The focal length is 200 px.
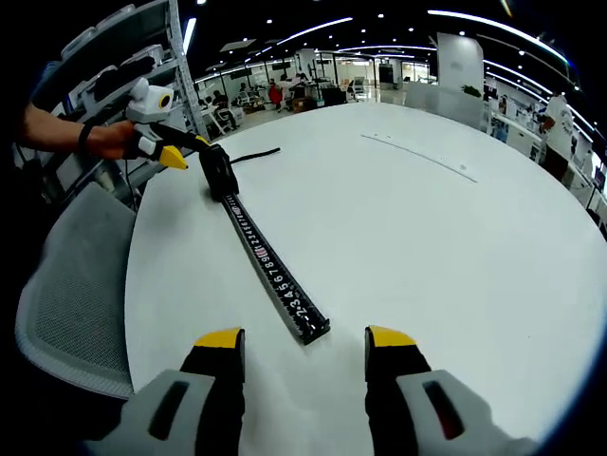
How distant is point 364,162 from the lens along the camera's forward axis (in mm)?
435

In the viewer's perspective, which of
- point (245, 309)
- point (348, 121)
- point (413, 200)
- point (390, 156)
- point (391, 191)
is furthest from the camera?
point (348, 121)

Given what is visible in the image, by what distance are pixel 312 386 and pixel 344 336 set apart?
0.055 m

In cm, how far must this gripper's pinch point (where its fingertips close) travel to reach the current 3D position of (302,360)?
5.7

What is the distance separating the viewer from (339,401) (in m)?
0.120

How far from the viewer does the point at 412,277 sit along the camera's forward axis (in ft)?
0.647

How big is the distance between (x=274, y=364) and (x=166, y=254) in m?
0.279

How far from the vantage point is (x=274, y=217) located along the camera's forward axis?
0.321 m

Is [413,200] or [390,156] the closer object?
[413,200]

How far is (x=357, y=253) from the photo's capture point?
0.238 metres

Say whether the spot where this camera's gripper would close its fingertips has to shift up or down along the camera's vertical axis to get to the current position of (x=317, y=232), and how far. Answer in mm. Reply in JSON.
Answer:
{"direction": "up", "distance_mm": 65}

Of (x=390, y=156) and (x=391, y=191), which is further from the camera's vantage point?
(x=390, y=156)

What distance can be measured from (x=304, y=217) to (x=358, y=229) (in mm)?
87

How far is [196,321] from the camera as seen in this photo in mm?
193

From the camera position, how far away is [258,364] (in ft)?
0.502

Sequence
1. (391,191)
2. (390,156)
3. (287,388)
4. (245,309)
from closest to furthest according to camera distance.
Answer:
1. (287,388)
2. (245,309)
3. (391,191)
4. (390,156)

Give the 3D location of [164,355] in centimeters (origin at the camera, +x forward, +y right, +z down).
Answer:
(15.7, -16.6, 14.1)

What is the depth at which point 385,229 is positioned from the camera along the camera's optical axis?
26.1 centimetres

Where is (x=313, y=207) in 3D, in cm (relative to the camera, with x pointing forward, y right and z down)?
(32.4, 0.9, -4.3)

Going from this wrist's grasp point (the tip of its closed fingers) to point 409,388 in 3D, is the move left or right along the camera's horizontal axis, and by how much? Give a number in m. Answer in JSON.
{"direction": "right", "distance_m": 0.032}

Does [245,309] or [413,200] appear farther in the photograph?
[413,200]

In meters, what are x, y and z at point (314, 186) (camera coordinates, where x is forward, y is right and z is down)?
(0.376, 0.013, -0.091)

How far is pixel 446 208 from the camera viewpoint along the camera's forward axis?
27.4 centimetres

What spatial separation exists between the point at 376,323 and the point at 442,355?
0.076 m

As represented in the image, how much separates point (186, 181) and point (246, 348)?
0.606 m

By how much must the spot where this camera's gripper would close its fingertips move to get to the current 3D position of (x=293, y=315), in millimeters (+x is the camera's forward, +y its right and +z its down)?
(43, -17, 11)

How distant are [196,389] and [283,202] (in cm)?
32.4
